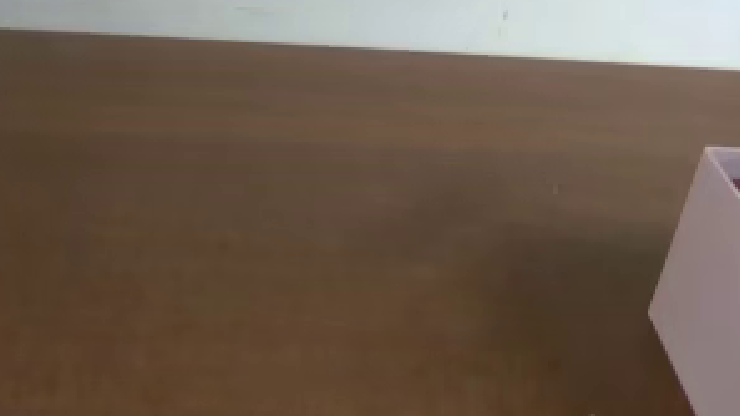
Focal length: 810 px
If I'm looking through this camera, how far away is pixel (551, 73)?
1: 42.5 cm
2: 61.1 cm
Answer:
2
Farther one, pixel (95, 140) or pixel (644, 387)?
1: pixel (644, 387)
2: pixel (95, 140)
Answer:
2
Quick one: pixel (621, 272) or pixel (611, 83), which is farther out from the camera?
1: pixel (611, 83)
2: pixel (621, 272)
Answer:
1
please estimate depth for pixel (601, 307)
1: 73.8 cm
2: 38.4 cm
3: 141.8 cm
Answer:
2
Along the viewing direction, how far away is pixel (242, 262)?
1: 39.5 cm
2: 27.3 cm
3: 18.8 cm
Answer:
1
